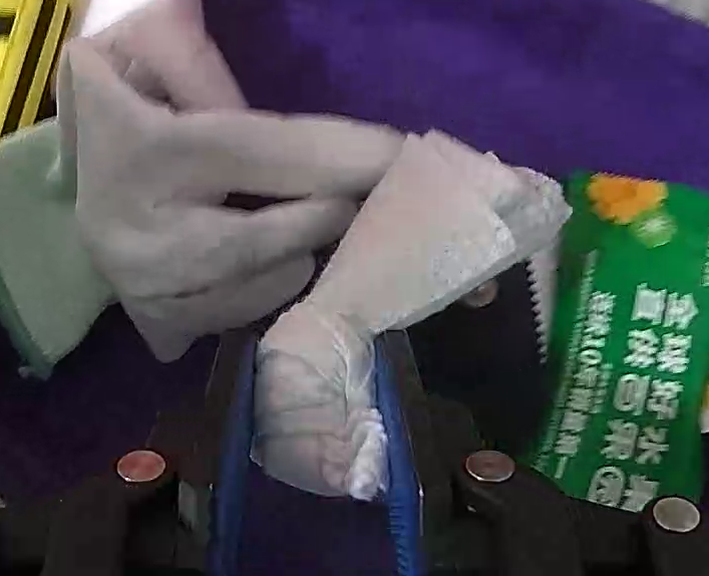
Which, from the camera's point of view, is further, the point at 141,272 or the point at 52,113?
the point at 52,113

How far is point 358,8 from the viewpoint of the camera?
0.672ft

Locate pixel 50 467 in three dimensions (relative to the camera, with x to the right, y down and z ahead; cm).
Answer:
(-7.8, 5.0, 14.3)

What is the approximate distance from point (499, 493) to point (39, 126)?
164mm

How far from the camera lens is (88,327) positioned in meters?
0.173

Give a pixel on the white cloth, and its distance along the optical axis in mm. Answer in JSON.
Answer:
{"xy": [401, 272], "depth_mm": 125}

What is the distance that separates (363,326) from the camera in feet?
0.397

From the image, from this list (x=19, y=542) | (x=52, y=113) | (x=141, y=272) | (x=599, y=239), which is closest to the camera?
(x=19, y=542)

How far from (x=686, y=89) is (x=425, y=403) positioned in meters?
0.131

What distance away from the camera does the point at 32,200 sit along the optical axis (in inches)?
6.54

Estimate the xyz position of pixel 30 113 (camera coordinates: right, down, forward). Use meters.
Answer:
(-0.104, -0.053, 0.173)

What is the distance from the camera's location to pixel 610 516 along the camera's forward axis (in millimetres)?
79

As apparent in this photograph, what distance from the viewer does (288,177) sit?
0.137 m

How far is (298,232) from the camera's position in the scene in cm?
14.1

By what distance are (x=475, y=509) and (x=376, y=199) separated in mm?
79

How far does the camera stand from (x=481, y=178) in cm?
13.4

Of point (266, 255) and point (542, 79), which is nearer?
point (266, 255)
